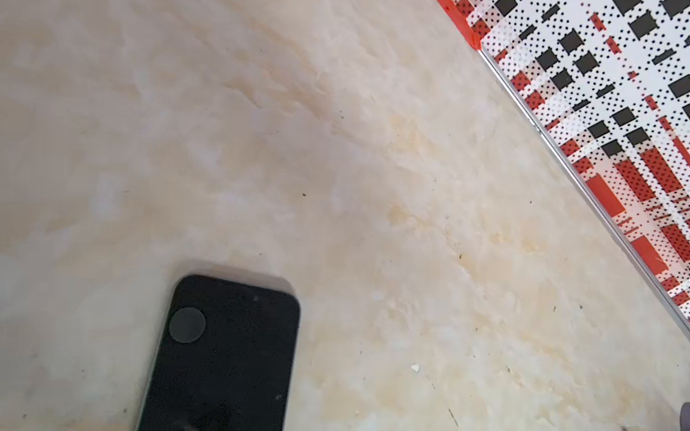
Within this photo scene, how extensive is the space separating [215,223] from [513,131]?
0.338 metres

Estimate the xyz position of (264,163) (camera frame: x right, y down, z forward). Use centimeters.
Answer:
(-5.2, -3.3, 30.1)

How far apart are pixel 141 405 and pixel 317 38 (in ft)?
0.898

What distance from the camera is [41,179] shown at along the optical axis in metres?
0.242

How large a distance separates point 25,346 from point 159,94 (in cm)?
14.5

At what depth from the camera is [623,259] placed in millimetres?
490

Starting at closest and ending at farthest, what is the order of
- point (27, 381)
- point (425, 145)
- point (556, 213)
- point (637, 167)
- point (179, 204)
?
1. point (27, 381)
2. point (179, 204)
3. point (425, 145)
4. point (556, 213)
5. point (637, 167)

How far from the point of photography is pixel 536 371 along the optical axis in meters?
0.359

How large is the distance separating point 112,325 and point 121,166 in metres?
0.083

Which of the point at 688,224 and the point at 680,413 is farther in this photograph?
the point at 688,224

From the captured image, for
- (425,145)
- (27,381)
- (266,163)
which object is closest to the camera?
(27,381)

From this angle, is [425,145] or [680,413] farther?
[680,413]

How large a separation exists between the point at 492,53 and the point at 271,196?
0.374 meters

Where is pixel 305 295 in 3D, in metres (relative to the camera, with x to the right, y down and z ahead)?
(-0.023, 0.050, 0.283)

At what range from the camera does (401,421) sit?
28.5 centimetres

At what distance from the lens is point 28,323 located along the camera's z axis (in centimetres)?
22.0

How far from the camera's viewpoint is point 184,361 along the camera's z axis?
9.16 inches

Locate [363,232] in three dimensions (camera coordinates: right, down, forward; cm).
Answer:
(1.7, 1.2, 32.0)

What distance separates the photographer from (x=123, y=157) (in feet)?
0.860

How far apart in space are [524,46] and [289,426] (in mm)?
467

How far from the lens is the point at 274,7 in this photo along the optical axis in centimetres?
34.7

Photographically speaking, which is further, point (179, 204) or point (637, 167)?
point (637, 167)

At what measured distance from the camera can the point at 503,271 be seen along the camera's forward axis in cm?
37.9
